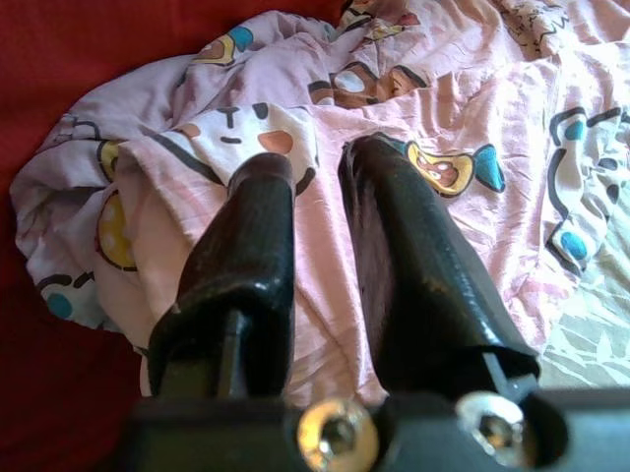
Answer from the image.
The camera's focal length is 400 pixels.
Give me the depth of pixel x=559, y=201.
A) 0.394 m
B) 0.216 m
A) 0.394 m

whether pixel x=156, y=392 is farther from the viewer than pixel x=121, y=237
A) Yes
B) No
B) No

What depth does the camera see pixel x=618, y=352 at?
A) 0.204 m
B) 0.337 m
B) 0.337 m

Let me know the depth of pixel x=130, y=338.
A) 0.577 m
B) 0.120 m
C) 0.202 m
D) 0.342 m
D) 0.342 m

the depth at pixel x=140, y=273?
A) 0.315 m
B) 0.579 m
A) 0.315 m

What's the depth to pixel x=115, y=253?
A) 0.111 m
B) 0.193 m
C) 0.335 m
C) 0.335 m

